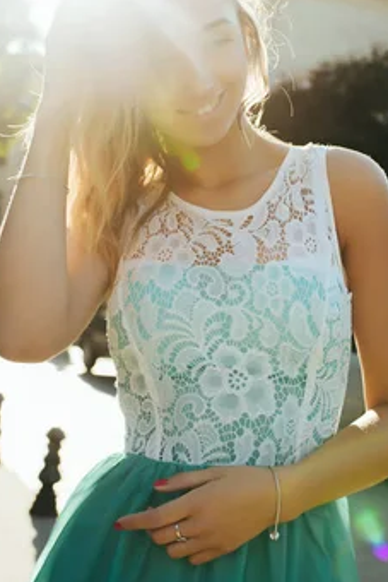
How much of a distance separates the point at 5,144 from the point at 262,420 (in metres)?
21.1

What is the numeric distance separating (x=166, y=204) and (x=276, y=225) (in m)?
0.25

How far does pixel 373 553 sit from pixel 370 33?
24400mm

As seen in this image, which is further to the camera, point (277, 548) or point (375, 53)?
point (375, 53)

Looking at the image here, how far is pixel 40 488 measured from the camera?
27.2 feet

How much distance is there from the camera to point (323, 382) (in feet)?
6.62

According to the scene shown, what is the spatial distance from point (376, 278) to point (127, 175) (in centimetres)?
57

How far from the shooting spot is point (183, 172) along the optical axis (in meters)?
2.22

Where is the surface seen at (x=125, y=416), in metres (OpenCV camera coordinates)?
(-0.13, 0.24, 2.12)

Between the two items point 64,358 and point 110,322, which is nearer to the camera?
point 110,322

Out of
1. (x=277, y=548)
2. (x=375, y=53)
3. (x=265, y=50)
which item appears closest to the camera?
(x=277, y=548)

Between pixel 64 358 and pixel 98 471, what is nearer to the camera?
pixel 98 471

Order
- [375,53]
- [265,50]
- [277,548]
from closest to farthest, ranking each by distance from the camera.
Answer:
[277,548], [265,50], [375,53]

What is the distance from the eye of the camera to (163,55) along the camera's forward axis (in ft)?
6.64

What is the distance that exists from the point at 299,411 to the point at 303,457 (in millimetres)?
83

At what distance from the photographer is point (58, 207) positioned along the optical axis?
1.99 metres

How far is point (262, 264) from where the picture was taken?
200 centimetres

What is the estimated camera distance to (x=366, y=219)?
2.03 m

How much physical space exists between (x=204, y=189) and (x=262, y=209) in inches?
6.3

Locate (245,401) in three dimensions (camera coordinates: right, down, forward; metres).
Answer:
(0.09, 0.20, 1.97)

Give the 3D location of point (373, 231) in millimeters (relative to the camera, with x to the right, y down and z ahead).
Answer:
(332, -109, 2021)

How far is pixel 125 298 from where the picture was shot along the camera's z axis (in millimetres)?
2050

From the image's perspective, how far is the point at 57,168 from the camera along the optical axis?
2015 mm
